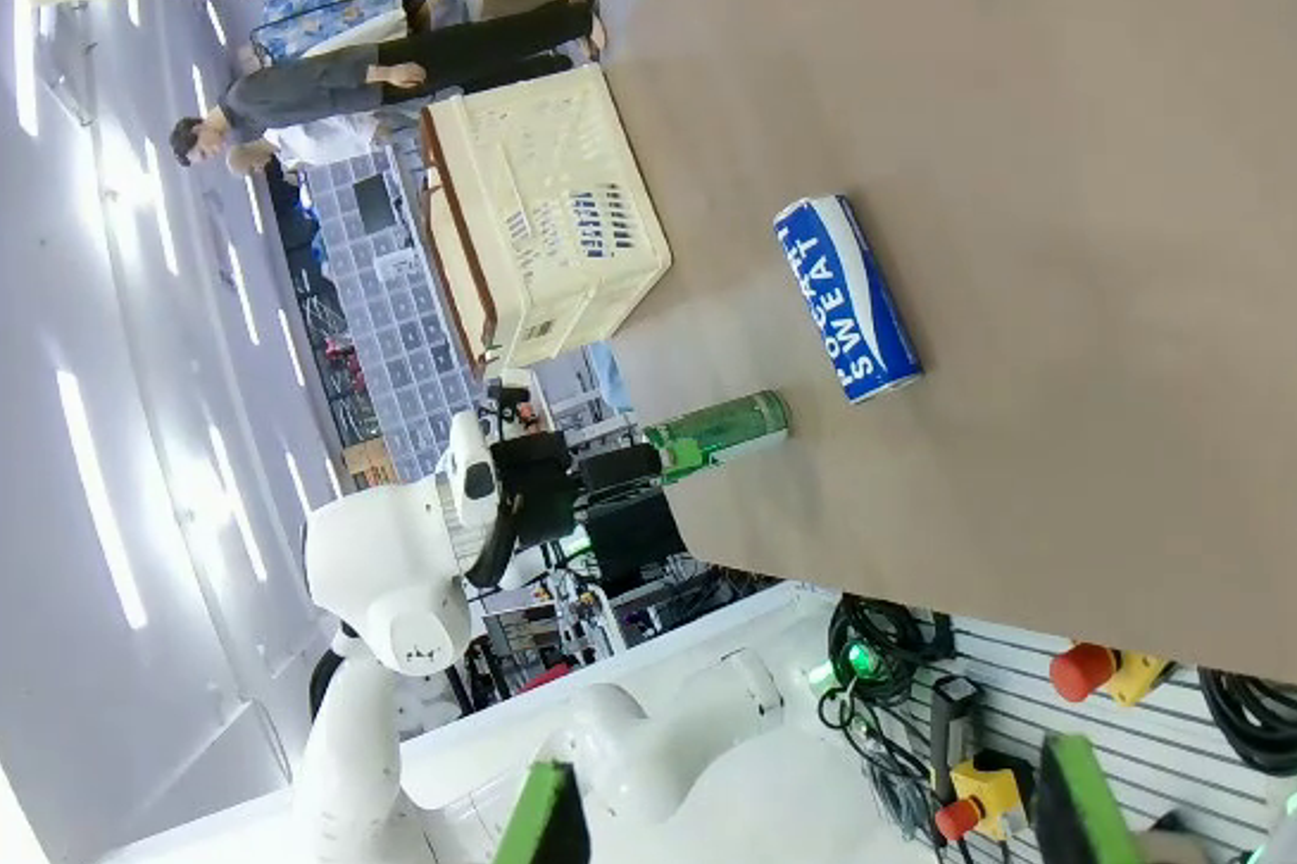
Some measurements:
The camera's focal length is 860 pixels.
Does the blue Pocari can @ <843, 282> measure under 0.03 m across? True or false? False.
Would a person carrying the basket @ <546, 205> over to the blue Pocari can @ <843, 282> have to move it toward the right or the left side of the photo? Right.
Using the green can @ <700, 441> as the origin, is the blue Pocari can @ <843, 282> up or down along the image's vertical axis? Up.
If someone dragged the basket @ <546, 205> to the blue Pocari can @ <843, 282>, would that drag bring the object closer to the camera or farther from it? Closer.
what's the camera-frame offset from the basket @ <546, 205> to the green can @ <700, 441> (left/right, up/down, forward/back)? In m, please. 0.158 m to the right, 0.237 m down, 0.072 m back.
